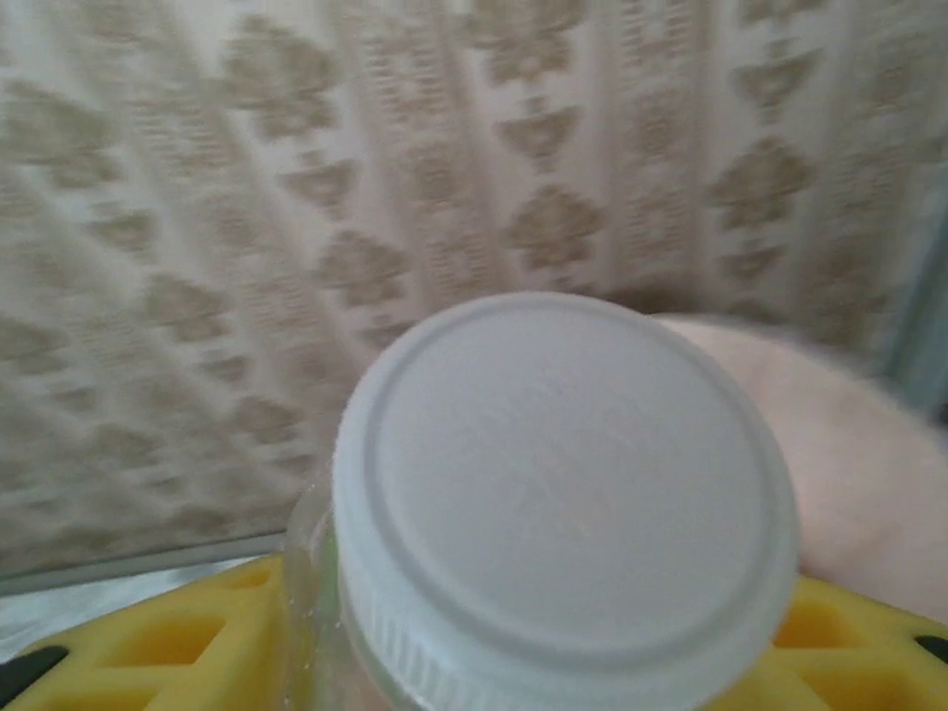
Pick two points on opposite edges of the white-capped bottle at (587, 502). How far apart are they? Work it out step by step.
True span: about 4.7 cm
Opposite edges: (334, 502), (793, 502)
Span in pixels = 793 - 334 = 459 px
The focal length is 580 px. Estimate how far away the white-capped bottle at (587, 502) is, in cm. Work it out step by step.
Distance = focal length * true span / span in pixels = 580 * 4.7 / 459 = 5.9 cm
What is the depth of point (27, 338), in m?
0.444
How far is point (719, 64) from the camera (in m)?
0.333
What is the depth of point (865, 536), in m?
0.280
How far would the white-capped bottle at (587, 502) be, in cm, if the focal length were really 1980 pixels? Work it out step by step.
Distance = focal length * true span / span in pixels = 1980 * 4.7 / 459 = 20.3 cm
